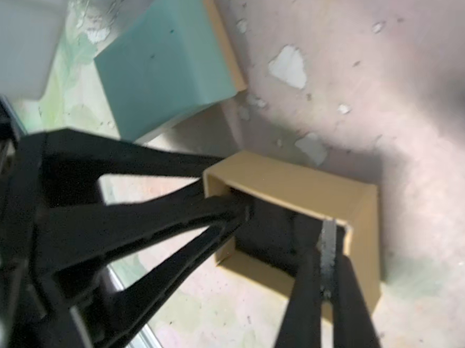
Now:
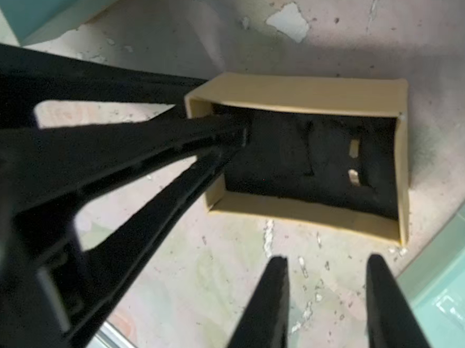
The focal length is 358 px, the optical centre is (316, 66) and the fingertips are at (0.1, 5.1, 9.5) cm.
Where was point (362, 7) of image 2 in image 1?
[367, 143]
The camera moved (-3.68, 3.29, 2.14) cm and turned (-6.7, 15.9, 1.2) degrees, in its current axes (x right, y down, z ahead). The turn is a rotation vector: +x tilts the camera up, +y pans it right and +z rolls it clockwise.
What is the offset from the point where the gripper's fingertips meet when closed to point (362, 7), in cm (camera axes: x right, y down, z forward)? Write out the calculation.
Same point in image 1: (367, 143)
Lens distortion: small, but non-square pixels can throw off triangulation
Depth ≈ 13.2 cm
Right of the camera = (x − centre x) × depth / focal length = (362 − 316) × 13.2 / 358 = 1.7 cm
Down from the camera = (y − centre y) × depth / focal length = (7 − 66) × 13.2 / 358 = -2.2 cm
From the fingertips = (right, down, depth) − fingertips = (1.7, -2.2, 13.2) − (0.1, 5.1, 9.5) = (1.6, -7.3, 3.7) cm
Between the fingers? no
